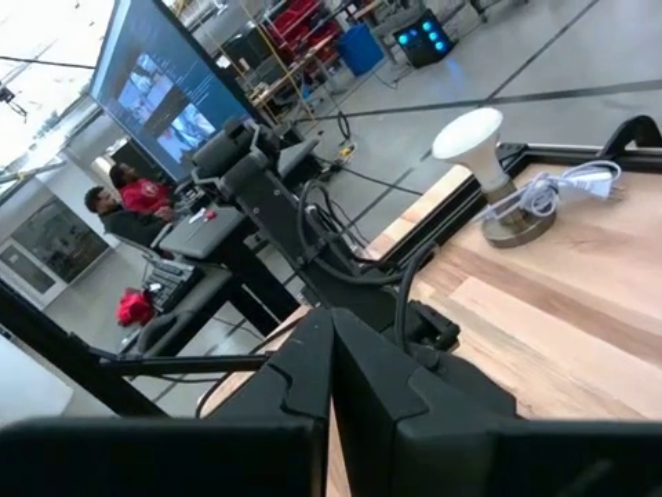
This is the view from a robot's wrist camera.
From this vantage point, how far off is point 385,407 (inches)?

2.5

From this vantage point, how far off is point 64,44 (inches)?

161.5

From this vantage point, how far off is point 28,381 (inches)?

147.6

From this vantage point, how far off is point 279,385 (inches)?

2.6

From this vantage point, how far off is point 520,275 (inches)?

23.5

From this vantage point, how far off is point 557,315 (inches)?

20.4

